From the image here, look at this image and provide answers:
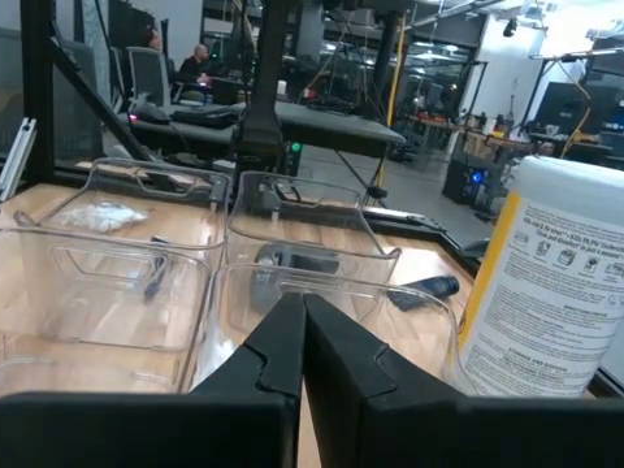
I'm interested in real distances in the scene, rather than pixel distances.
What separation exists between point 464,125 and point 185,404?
561.5cm

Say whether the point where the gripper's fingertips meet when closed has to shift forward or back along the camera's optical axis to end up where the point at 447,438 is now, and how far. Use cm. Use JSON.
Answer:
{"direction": "back", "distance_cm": 7.2}

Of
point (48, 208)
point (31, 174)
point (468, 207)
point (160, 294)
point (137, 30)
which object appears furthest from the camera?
point (468, 207)

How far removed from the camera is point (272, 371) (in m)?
0.06

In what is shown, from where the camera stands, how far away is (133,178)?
0.72 m

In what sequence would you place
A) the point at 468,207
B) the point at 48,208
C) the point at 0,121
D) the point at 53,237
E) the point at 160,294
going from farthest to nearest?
the point at 468,207 → the point at 0,121 → the point at 48,208 → the point at 160,294 → the point at 53,237

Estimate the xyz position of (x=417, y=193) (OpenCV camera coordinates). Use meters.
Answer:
(1.269, -0.498, 5.278)

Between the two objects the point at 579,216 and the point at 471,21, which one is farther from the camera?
the point at 471,21

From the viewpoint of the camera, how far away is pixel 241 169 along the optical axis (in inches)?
29.26

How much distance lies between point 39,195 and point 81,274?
416 millimetres

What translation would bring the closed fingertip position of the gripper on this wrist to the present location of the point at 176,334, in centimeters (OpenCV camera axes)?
(-11.5, 6.7, 23.8)

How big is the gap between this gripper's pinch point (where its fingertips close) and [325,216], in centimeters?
67.0

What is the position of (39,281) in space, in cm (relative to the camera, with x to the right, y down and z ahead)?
(-21.6, 3.8, 31.2)

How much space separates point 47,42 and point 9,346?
0.50 meters

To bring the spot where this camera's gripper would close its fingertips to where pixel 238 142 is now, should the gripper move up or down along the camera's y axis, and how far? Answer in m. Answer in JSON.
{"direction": "up", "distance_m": 0.172}

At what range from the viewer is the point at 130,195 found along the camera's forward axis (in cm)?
71.2

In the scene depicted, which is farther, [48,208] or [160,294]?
[48,208]

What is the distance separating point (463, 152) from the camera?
17.021 ft

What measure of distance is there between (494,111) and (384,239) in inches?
208.93

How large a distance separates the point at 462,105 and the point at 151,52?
3.81 metres

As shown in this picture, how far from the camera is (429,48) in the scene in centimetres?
532.0

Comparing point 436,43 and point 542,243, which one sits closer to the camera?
point 542,243

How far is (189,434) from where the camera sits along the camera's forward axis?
0.03m

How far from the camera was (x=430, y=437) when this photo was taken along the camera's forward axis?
0.04 meters

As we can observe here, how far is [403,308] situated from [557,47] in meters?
5.86

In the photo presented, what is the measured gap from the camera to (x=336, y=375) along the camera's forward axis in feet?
0.23

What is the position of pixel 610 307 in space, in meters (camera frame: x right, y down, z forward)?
(0.212, 0.053, 0.323)
